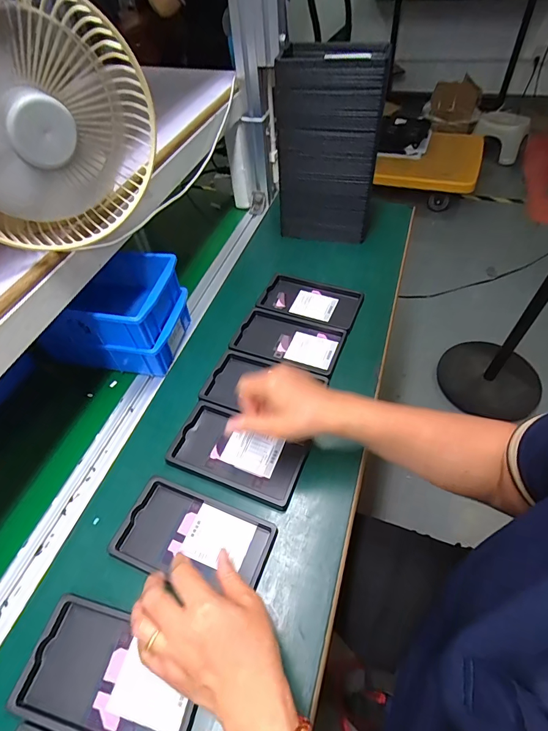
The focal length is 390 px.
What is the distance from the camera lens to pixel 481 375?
4.384 ft

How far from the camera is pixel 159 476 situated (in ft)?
1.54

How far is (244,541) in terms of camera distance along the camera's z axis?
0.42 m

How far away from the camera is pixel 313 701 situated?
343mm

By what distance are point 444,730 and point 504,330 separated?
1.20m

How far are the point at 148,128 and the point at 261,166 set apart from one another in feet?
1.49

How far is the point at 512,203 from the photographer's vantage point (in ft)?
6.66

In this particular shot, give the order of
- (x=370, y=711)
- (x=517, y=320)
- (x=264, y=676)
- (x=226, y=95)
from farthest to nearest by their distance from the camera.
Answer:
(x=517, y=320) > (x=226, y=95) > (x=370, y=711) > (x=264, y=676)

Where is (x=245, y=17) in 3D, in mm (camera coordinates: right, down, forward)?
(-44, -541, 609)

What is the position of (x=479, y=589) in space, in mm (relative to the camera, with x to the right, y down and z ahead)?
(142, 155, 272)

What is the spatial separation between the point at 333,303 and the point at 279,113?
33.8 centimetres

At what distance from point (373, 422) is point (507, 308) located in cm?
93.7

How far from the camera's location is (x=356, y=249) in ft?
2.51

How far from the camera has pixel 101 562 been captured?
42.0cm

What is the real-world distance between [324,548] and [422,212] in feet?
6.35

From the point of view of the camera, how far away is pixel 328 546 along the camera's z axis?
0.42 metres

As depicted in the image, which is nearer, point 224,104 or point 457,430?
point 457,430

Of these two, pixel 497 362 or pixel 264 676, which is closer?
pixel 264 676

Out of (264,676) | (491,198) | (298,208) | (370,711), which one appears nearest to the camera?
(264,676)

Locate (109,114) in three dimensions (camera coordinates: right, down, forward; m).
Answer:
(-0.162, -0.247, 0.385)

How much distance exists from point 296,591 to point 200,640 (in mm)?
127

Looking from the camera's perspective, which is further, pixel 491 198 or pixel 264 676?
pixel 491 198

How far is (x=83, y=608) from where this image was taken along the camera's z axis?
38.9 centimetres
